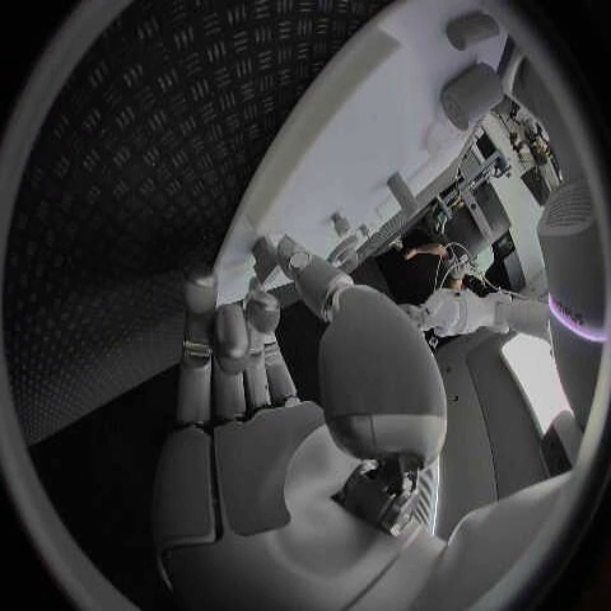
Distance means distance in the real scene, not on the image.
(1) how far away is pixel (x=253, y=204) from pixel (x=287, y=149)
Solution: 2.9 centimetres
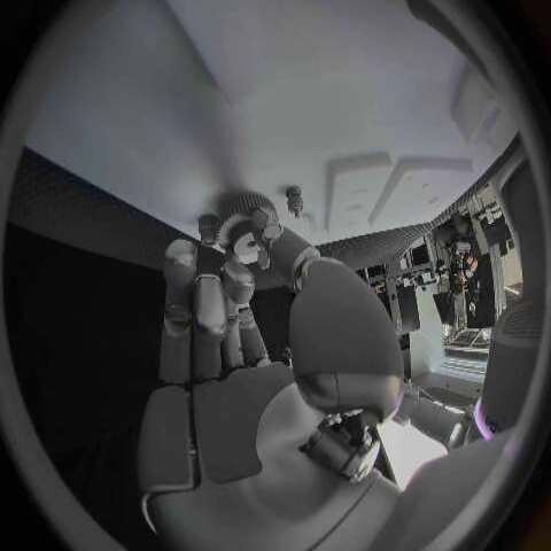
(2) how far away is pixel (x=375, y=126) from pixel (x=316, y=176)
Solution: 5.7 centimetres
